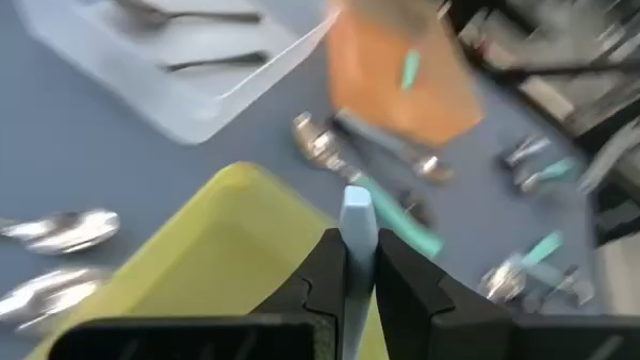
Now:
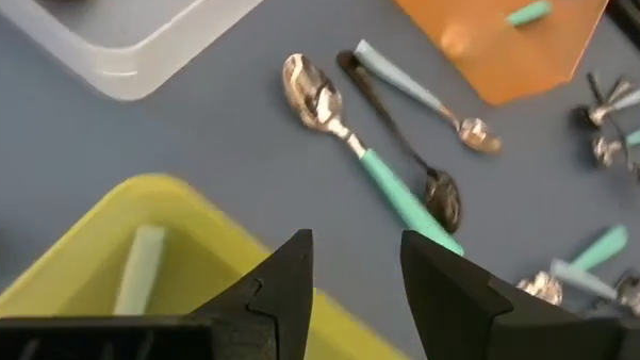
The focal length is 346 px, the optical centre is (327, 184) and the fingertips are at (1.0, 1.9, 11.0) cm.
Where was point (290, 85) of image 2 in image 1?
[299, 132]
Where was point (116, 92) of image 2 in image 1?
[189, 135]
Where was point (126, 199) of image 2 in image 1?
[218, 188]
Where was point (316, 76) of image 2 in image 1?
[320, 125]
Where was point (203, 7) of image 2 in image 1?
[255, 79]
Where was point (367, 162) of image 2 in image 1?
[359, 183]
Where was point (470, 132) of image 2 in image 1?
[427, 165]
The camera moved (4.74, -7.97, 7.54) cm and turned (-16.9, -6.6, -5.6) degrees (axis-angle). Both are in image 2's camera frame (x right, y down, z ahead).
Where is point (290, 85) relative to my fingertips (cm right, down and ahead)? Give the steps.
In image 1: (299, 132)
Lens distortion: small
Corrected for the turn = (299, 132) rotated by (16.9, 6.6, 5.6) degrees = (349, 19)
Parallax in y = 19 - 85 = -66 px
Pixels from centre = 19 - 184 = -165 px
Depth = (focal length × move down - pixels from centre × move ahead) / parallax = (346 × (-7.97) - (-165) × 7.54) / (-66) = (-2757.62 - (-1244.1)) / (-66) = -1513.52 / (-66) = 22.9 cm
Right of the camera = (x - centre x) × depth / focal length = (290 - 327) × 22.9 / 346 = -2.4 cm
Down from the camera = (y - centre y) × depth / focal length = (85 - 184) × 22.9 / 346 = -6.6 cm
From the fingertips = (right, down, depth) - fingertips = (-2.4, -6.6, 22.9) - (1.0, 1.9, 11.0) = (-3.4, -8.5, 11.9) cm
Between the fingers? no
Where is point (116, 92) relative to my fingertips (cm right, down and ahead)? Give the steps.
In image 1: (189, 135)
Lens distortion: small
Corrected for the turn = (189, 135) rotated by (16.9, 6.6, 5.6) degrees = (234, 15)
Parallax in x = 234 - 116 = 118 px
Pixels from centre = 234 - 327 = -93 px
Depth = (focal length × move right - pixels from centre × move ahead) / parallax = (346 × 4.74 - (-93) × 7.54) / 118 = (1640.04 - (-701.22)) / 118 = 2341.26 / 118 = 19.8 cm
Right of the camera = (x - centre x) × depth / focal length = (116 - 327) × 19.8 / 346 = -12.1 cm
Down from the camera = (y - centre y) × depth / focal length = (92 - 184) × 19.8 / 346 = -5.3 cm
From the fingertips = (right, down, depth) - fingertips = (-12.1, -5.3, 19.8) - (1.0, 1.9, 11.0) = (-13.1, -7.2, 8.8) cm
Between the fingers? no
